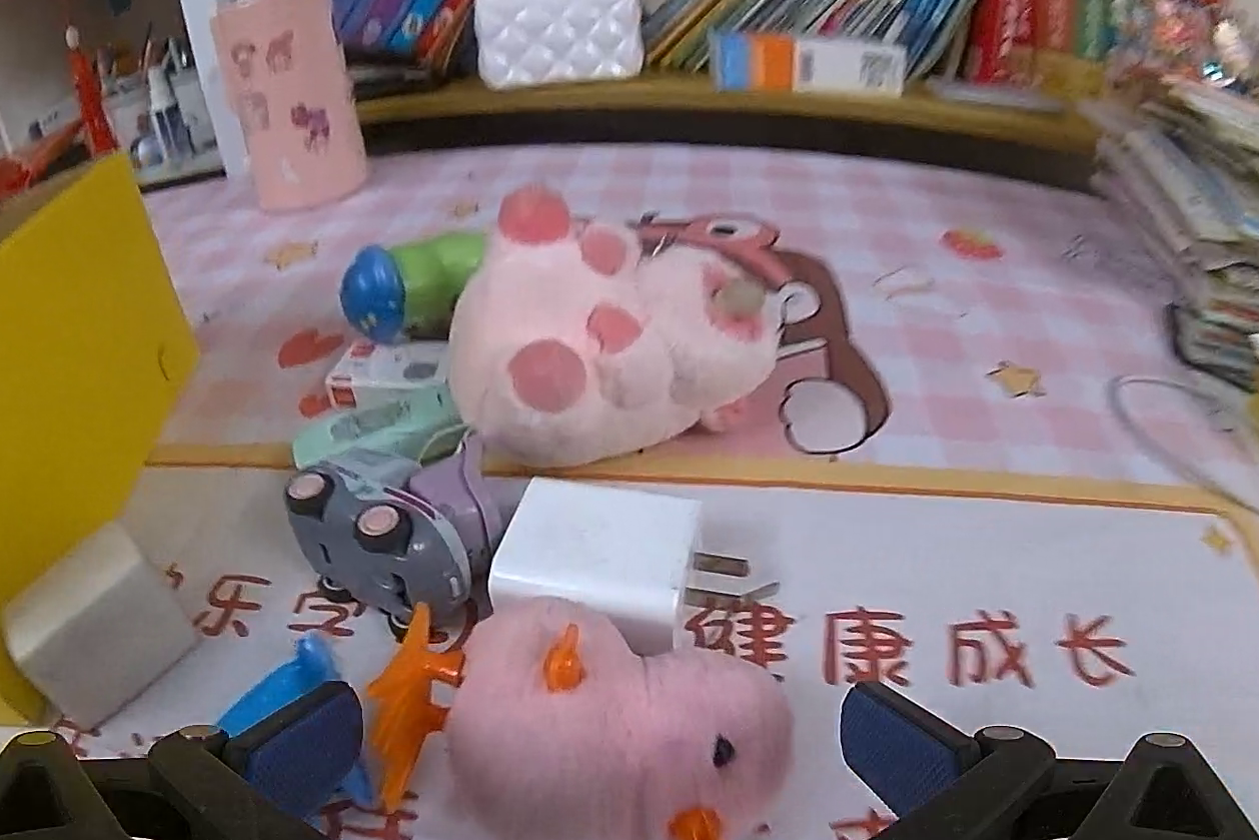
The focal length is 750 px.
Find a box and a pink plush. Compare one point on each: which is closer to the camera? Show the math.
Box: at (4, 374), depth ≈ 18.6 cm
Pink plush: at (587, 347), depth ≈ 20.9 cm
Compare the depths: 18.6 < 20.9
Answer: box
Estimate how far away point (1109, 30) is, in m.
0.445
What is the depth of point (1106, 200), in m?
0.430
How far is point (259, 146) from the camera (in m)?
0.431
